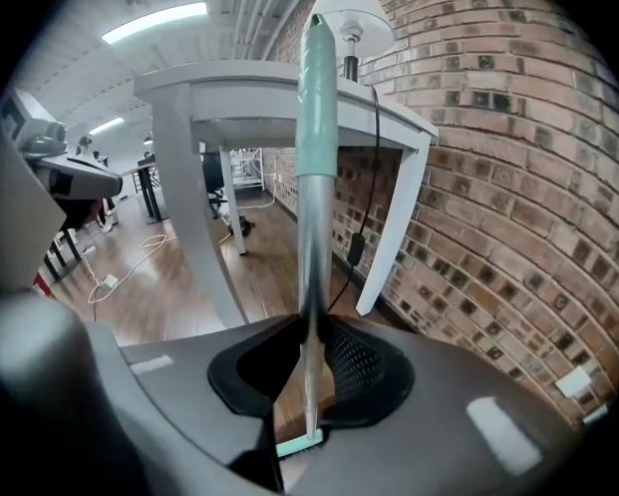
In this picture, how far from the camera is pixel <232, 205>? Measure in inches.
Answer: Approx. 33.0 inches.
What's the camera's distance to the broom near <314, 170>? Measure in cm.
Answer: Approx. 8.1 centimeters.
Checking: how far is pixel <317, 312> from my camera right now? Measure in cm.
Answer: Approx. 9.7 centimeters.
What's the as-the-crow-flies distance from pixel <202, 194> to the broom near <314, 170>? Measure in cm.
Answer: Approx. 18.0 centimeters.
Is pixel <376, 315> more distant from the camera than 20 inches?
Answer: Yes.
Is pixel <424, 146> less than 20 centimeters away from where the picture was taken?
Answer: No.
